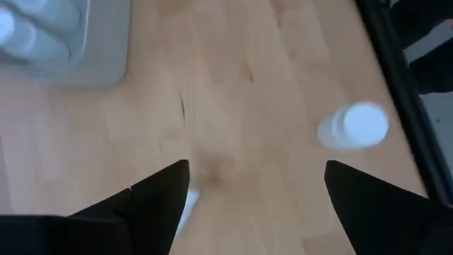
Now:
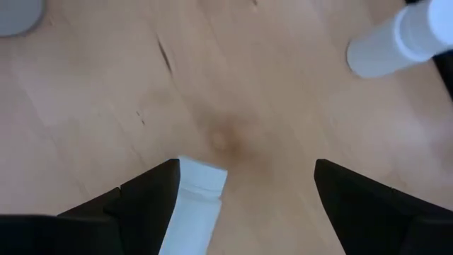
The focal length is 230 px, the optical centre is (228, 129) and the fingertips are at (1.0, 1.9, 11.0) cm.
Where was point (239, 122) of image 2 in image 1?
[223, 161]
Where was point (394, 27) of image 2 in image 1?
[333, 121]
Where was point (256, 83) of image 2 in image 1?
[240, 137]
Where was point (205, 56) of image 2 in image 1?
[209, 112]
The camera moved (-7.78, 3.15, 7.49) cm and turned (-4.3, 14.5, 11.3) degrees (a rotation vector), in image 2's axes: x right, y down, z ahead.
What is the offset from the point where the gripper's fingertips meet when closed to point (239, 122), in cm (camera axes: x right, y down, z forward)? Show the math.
In image 1: (223, 161)
Lens distortion: small
Corrected for the turn = (223, 161) rotated by (4.3, -14.5, -11.3) degrees = (169, 151)
Disparity in x = 169 - 239 = -70 px
Pixels from centre = 169 - 228 = -59 px
Depth = (focal length * move right - pixels from centre * move ahead) / disparity = (230 * (-7.78) - (-59) * 7.49) / (-70) = (-1789.4 - (-441.91)) / (-70) = -1347.49 / (-70) = 19.2 cm
Right of the camera = (x - centre x) * depth / focal length = (239 - 228) * 19.2 / 230 = 0.9 cm
Down from the camera = (y - centre y) * depth / focal length = (122 - 129) * 19.2 / 230 = -0.6 cm
Offset = (right, down, depth) - fingertips = (0.9, -0.6, 19.2) - (1.0, 1.9, 11.0) = (-0.1, -2.5, 8.2) cm
Would closing now pinch that exact spot? no
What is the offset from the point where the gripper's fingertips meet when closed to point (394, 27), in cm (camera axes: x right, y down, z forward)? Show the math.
In image 1: (333, 121)
Lens distortion: small
Corrected for the turn = (333, 121) rotated by (4.3, -14.5, -11.3) degrees = (265, 91)
Disparity in x = 265 - 394 = -129 px
Pixels from centre = 265 - 228 = 37 px
Depth = (focal length * move right - pixels from centre * move ahead) / disparity = (230 * (-7.78) - 37 * 7.49) / (-129) = (-1789.4 - 277.13) / (-129) = -2066.53 / (-129) = 16.0 cm
Right of the camera: about 11.7 cm
Down from the camera: about -7.2 cm
Offset = (right, down, depth) - fingertips = (11.7, -7.2, 16.0) - (1.0, 1.9, 11.0) = (10.7, -9.1, 5.0) cm
Would closing now pinch that exact spot? no
